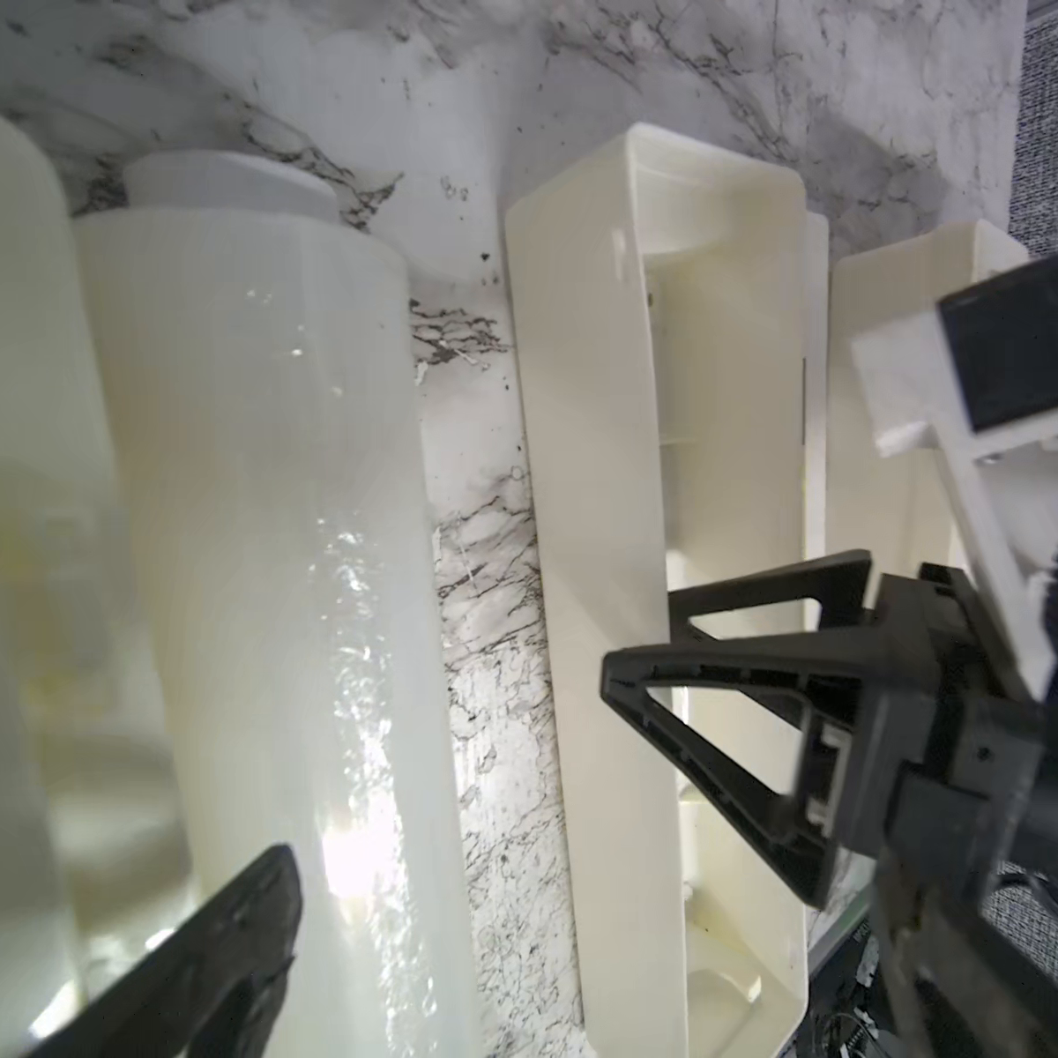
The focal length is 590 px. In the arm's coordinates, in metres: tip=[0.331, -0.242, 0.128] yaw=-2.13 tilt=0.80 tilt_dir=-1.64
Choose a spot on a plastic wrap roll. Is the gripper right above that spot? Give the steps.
Plastic wrap roll: at (245, 310)
Going straight down, the gripper lands at: (414, 753)
Offset right in the picture ≈ -0.028 m
Offset up in the picture ≈ 0.088 m
Picture right, in the arm's axes = (cos(yaw), sin(yaw)) = (cos(-2.13), sin(-2.13)) = (-0.531, -0.848)
Picture up, in the arm's axes = (-sin(yaw), cos(yaw)) = (0.848, -0.531)
Move = offset right * picture right + offset up * picture up = -0.028 * (-0.531, -0.848) + 0.088 * (0.848, -0.531) = (0.089, -0.023) m
New position = tip + move = (0.331, -0.242) + (0.089, -0.023) = (0.420, -0.265) m
Distance to move = sqrt(0.089^2 + (-0.023)^2) = 0.092 m
Lined up (within 0.02 m)? 0.092 >= 0.02, so no
